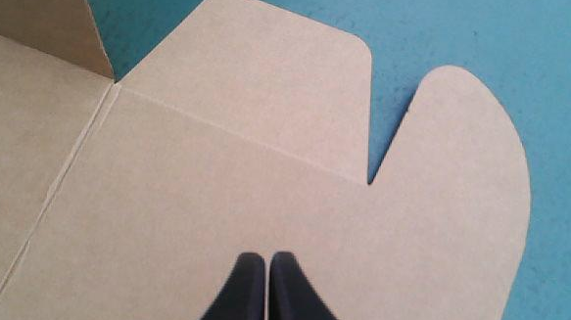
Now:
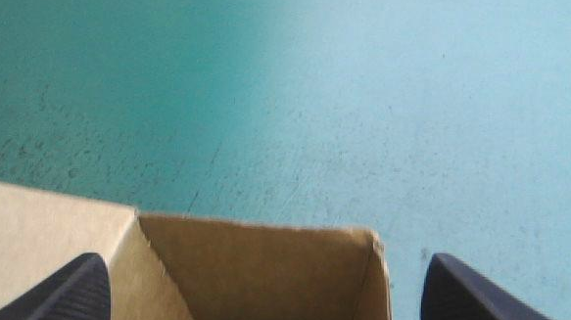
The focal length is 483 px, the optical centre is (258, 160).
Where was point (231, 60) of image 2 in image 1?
out of view
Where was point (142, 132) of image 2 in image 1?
[139, 14]
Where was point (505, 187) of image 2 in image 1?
out of view
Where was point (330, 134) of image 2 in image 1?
[387, 59]
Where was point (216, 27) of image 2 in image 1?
out of view
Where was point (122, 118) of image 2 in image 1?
out of view
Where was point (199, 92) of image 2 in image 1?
out of view
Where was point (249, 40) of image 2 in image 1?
out of view
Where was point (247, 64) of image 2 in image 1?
out of view
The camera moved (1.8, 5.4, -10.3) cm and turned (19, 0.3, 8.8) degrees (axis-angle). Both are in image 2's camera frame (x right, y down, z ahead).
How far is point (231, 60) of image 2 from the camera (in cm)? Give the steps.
Match in image 1: out of view, so can't triangulate
Depth by eye ≈ 50.8 cm
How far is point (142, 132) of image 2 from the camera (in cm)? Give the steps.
Match in image 1: (139, 14)
Lens distortion: small
With the camera's turn undone = (139, 14) rotated by (-19, -0.3, -8.8) degrees = (133, 197)
Parallax in y = 197 - 132 = 65 px
Pixels from centre = 197 - 160 = 37 px
Depth = (focal length * move down - pixels from centre * move ahead) / parallax = (483 * 5.4 - 37 * (-10.3)) / 65 = (2608.2 - (-381.1)) / 65 = 2989.3 / 65 = 46.0 cm
